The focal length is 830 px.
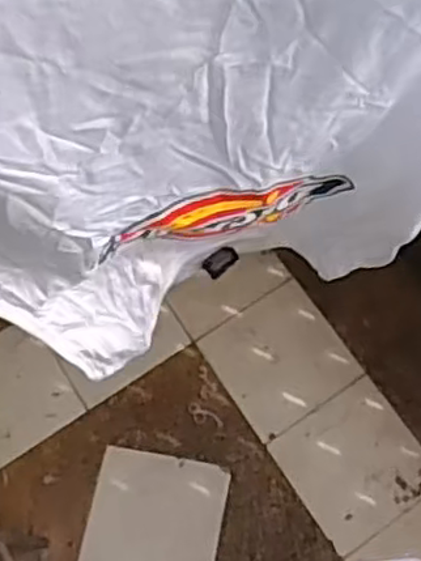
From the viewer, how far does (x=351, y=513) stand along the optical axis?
4.098ft

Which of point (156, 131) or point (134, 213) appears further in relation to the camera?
point (134, 213)

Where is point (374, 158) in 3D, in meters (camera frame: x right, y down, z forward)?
(0.126, -0.093, 0.622)

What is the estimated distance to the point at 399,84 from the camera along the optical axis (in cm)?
50.7

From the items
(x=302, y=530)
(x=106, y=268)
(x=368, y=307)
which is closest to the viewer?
(x=106, y=268)

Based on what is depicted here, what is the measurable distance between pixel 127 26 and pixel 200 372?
0.947m

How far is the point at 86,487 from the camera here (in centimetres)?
129.1

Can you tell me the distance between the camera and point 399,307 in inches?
53.30

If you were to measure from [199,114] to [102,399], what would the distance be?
88.6 cm

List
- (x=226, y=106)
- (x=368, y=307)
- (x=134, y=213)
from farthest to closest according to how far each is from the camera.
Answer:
(x=368, y=307) > (x=134, y=213) > (x=226, y=106)

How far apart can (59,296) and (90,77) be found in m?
0.337

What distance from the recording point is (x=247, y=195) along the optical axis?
0.635 m

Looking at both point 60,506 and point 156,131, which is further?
point 60,506

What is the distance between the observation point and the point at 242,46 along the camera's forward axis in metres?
0.464

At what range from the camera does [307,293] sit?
1.381 meters

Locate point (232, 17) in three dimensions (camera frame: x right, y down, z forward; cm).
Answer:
(1.2, -14.3, 44.1)

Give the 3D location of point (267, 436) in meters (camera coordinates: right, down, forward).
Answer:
(0.089, 0.241, 1.299)

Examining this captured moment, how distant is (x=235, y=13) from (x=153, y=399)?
96.1 cm

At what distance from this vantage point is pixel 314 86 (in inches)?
19.68

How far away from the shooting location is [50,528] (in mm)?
1276

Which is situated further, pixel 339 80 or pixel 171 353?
pixel 171 353

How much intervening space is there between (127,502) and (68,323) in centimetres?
56.3

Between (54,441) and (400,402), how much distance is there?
1.788 ft
